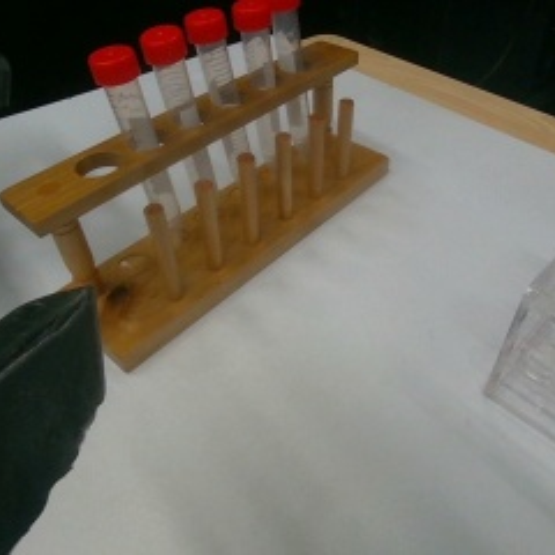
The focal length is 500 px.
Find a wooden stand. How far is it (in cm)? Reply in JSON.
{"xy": [174, 264], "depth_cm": 26.1}
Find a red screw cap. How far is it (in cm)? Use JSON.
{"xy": [204, 24], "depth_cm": 25.3}
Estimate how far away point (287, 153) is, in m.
0.290
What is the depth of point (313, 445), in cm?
23.0
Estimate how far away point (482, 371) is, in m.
0.256
